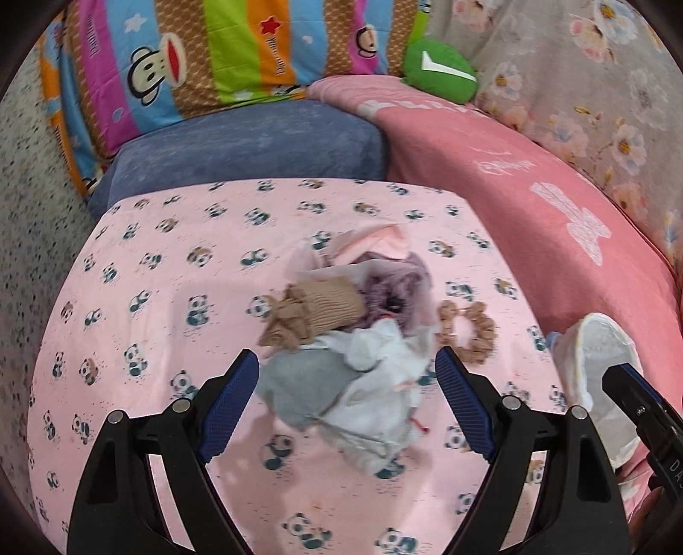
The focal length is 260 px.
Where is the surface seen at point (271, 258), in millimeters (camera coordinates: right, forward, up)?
(-84, 282, 23)

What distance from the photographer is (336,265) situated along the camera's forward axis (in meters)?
0.23

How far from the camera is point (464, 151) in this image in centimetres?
46.9

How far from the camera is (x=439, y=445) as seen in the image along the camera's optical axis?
17.8 centimetres

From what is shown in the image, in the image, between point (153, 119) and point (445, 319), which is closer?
point (445, 319)

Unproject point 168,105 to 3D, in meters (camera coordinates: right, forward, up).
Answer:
(-0.525, 0.505, 0.510)

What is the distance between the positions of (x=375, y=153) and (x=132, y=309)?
657 mm

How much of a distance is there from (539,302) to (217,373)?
0.52 m

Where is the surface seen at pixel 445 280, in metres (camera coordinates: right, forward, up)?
(0.115, 0.292, -0.001)

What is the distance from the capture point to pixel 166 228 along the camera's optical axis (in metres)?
0.30

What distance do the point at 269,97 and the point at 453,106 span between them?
0.66 m

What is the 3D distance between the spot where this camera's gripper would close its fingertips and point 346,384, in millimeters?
49

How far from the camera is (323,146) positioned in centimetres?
56.8

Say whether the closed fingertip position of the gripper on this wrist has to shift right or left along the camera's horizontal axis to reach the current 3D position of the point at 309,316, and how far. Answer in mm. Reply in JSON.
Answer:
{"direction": "left", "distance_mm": 27}

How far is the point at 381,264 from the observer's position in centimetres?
22.9

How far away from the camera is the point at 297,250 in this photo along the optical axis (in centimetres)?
29.2

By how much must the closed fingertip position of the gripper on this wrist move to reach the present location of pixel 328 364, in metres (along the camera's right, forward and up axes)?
(-0.013, 0.045, -0.024)

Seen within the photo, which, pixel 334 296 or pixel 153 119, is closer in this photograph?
pixel 334 296

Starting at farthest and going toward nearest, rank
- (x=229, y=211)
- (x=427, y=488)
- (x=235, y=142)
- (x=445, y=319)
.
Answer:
(x=235, y=142) → (x=229, y=211) → (x=445, y=319) → (x=427, y=488)

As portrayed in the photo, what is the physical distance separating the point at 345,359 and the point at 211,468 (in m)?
0.14

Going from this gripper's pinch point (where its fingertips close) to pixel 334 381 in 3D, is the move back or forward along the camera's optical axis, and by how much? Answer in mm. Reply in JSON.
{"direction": "forward", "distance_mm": 36}

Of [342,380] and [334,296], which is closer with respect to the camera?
[342,380]

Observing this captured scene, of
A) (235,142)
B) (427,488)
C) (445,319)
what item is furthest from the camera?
(235,142)

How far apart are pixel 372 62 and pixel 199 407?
1.16 meters

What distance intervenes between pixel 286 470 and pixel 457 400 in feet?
0.49

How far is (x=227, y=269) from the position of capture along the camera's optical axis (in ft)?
0.87

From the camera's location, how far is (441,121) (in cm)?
58.6
